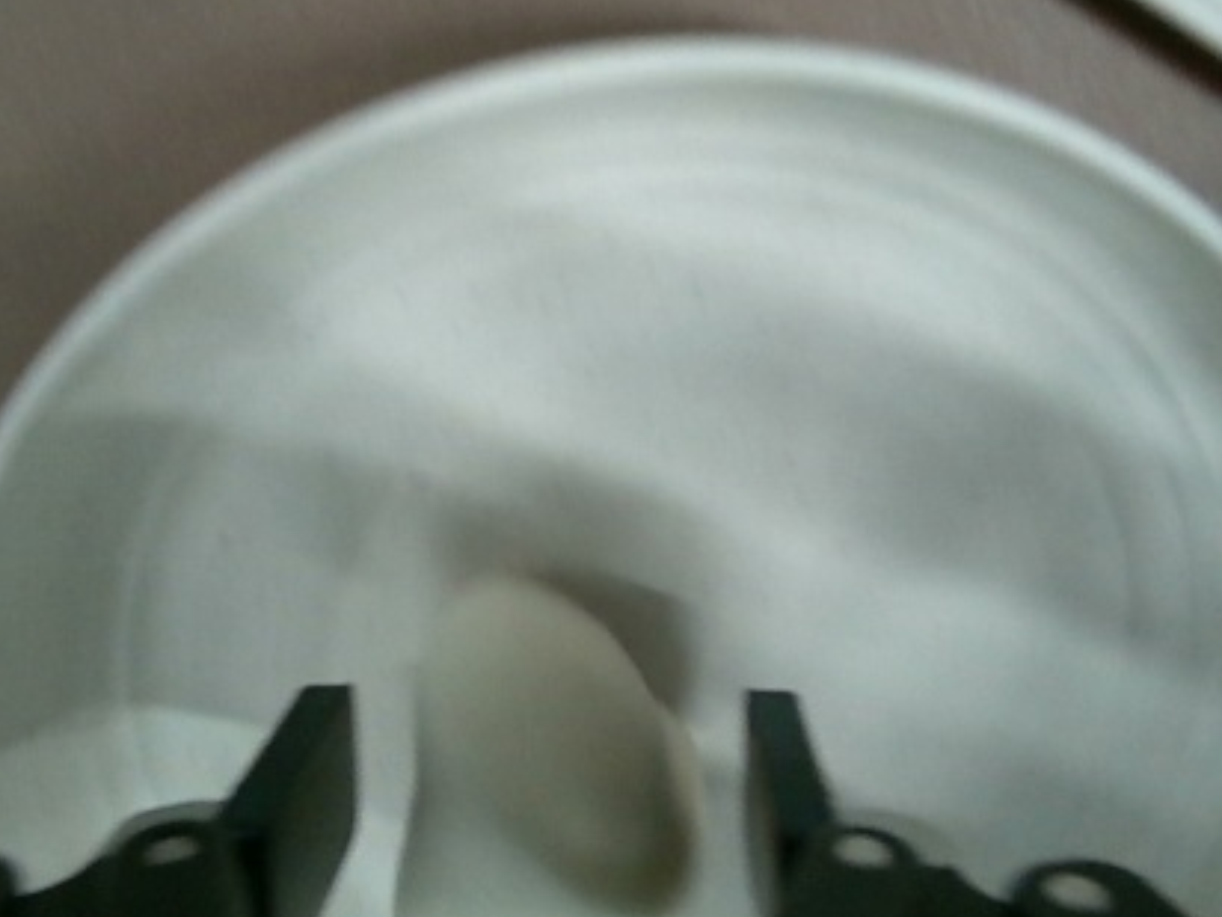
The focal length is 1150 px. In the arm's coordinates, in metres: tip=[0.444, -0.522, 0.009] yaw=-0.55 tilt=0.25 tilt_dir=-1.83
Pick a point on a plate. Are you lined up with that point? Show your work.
Plate: at (867, 387)
Going straight down, the gripper lands at: (545, 791)
Error right in the image ≈ 0.049 m
Error up in the image ≈ 0.054 m
Image right, in the arm's axes = (cos(yaw), sin(yaw)) = (cos(-0.55), sin(-0.55)) = (0.853, -0.523)
Image up, in the arm's axes = (-sin(yaw), cos(yaw)) = (0.523, 0.853)
Move = error right · image right + error up · image up = 0.049 · (0.853, -0.523) + 0.054 · (0.523, 0.853) = (0.070, 0.020) m
New position = tip + move = (0.444, -0.522) + (0.070, 0.020) = (0.514, -0.502) m
Distance to move = √(0.070² + 0.020²) = 0.073 m
Lined up (within 0.02 m)? 0.073 ≥ 0.02, so no
